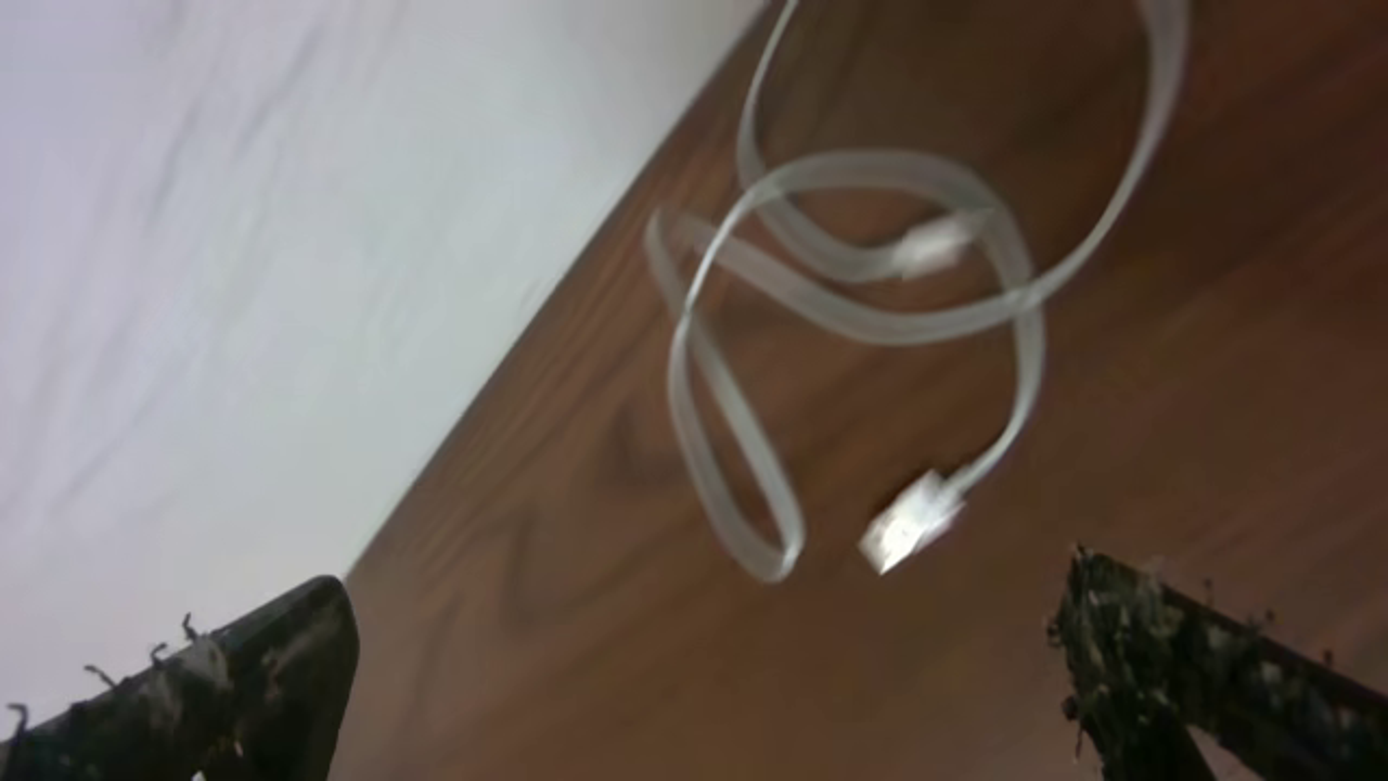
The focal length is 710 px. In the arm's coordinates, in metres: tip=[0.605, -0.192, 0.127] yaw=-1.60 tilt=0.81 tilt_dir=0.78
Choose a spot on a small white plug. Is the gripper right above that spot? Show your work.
Small white plug: pixel (914, 521)
Spot straight below the gripper: (967, 548)
Error right in the image ≈ -0.015 m
Error up in the image ≈ 0.007 m
Image right, in the arm's axes = (cos(yaw), sin(yaw)) = (cos(-1.60), sin(-1.60)) = (-0.029, -1.000)
Image up, in the arm's axes = (-sin(yaw), cos(yaw)) = (1.000, -0.029)
Move = error right × image right + error up × image up = -0.015 × (-0.029, -1.000) + 0.007 × (1.000, -0.029) = (0.007, 0.015) m
New position = tip + move = (0.605, -0.192) + (0.007, 0.015) = (0.612, -0.177) m
Distance to move = √(0.007² + 0.015²) = 0.017 m
Lined up (within 0.02 m)? 0.017 < 0.02, so yes
